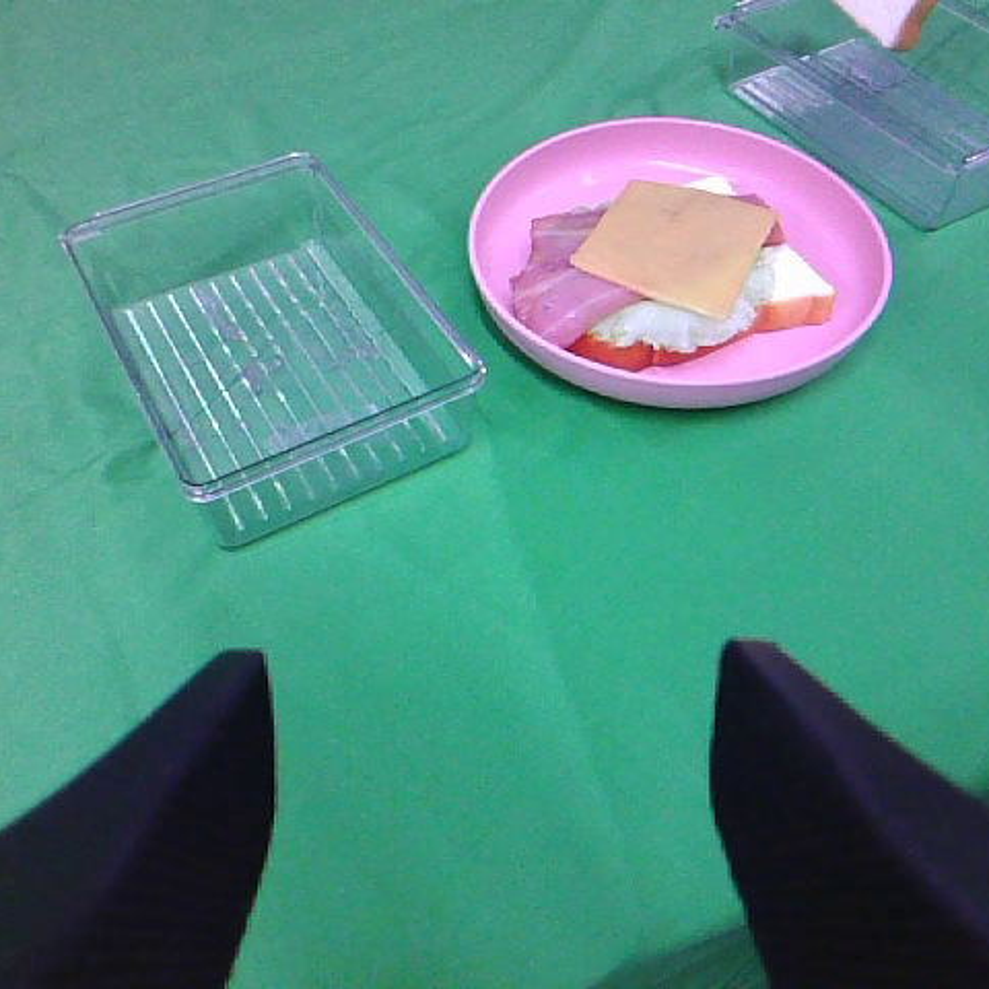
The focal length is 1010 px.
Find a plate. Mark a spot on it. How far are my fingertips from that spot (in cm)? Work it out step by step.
Where the fingertips would meet: pixel (487, 716), depth ≈ 12.1 cm
Plate: pixel (582, 165), depth ≈ 57.4 cm
Forward = object depth - fingertip depth = 57.4 - 12.1 = 45.3 cm
Right of the fingertips ≈ 5.3 cm
Down from the fingertips ≈ -19.2 cm
Straight-line distance = √(forward² + right² + down²) = √(45.3² + 5.3² + (-19.2)²) = 49.5 cm
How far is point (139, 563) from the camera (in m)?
0.425
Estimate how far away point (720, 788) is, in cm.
11.8
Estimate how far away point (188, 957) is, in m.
0.091
